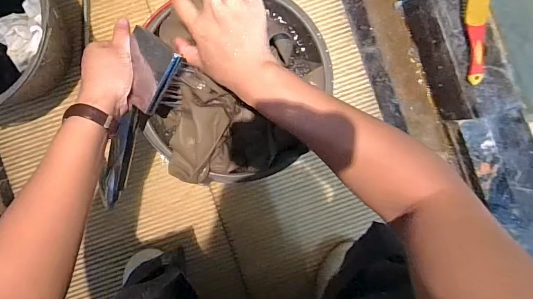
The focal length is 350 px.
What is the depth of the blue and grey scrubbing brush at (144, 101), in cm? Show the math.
Edges: (149, 30), (112, 207)
Actual span across the line of sight ≈ 23.2 cm
Span in the image = √((149 - 112)² + (207 - 30)²) = 181 px
Distance = focal length × actual span / span in the image = 350 × 23.2 / 181 = 44.9 cm
